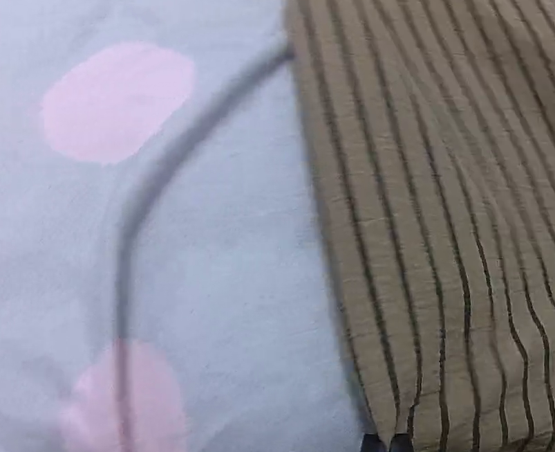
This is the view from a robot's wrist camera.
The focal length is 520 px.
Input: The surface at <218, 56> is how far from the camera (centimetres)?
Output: Around 22.1 centimetres.
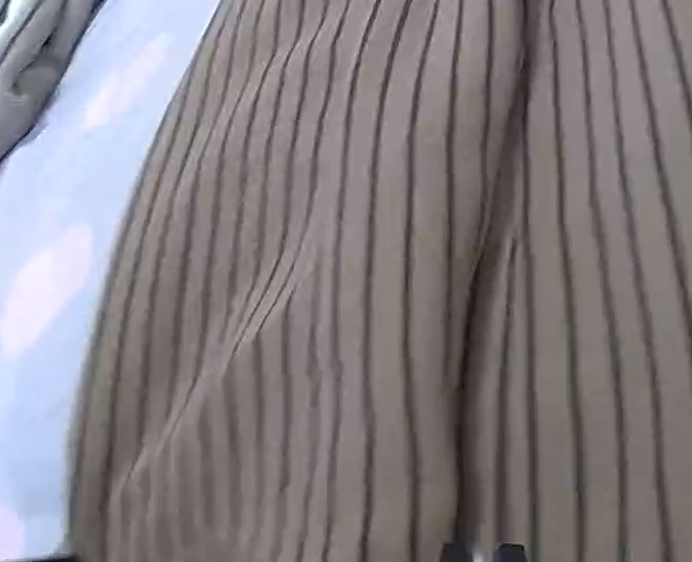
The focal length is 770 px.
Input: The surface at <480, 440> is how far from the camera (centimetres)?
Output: Around 17.6 centimetres.
